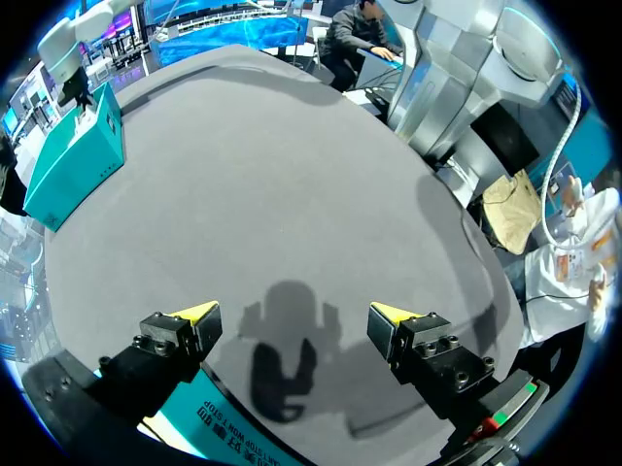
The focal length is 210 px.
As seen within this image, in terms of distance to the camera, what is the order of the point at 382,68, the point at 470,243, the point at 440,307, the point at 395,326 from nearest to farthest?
the point at 395,326
the point at 440,307
the point at 470,243
the point at 382,68

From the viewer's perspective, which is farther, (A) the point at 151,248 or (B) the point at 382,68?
(B) the point at 382,68

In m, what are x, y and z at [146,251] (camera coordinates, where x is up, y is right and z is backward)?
(-0.031, -0.259, -0.261)

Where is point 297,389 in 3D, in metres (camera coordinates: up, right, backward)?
(-0.216, -0.010, -0.222)

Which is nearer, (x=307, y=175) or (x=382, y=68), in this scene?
(x=307, y=175)

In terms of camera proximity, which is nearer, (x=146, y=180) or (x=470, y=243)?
(x=146, y=180)

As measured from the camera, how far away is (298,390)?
22.1 centimetres

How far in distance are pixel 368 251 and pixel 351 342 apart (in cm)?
14.3

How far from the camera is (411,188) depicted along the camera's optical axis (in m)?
0.386

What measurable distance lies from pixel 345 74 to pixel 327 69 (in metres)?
0.309

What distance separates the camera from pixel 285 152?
1.222ft

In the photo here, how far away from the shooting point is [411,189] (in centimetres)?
38.5

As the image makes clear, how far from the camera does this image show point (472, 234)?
37.1 cm

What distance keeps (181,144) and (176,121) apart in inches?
4.05

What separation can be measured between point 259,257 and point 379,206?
22.6 cm

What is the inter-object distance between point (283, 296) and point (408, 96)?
817mm

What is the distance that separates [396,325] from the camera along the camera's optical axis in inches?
3.05

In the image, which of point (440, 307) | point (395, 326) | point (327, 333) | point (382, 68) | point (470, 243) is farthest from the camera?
point (382, 68)

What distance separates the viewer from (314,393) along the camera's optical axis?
222 millimetres

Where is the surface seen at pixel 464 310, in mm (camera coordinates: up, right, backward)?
(-154, 316, -296)

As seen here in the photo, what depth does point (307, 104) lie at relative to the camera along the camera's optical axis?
0.451 metres

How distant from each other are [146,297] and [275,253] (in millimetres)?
221

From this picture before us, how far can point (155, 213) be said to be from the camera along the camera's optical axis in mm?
289
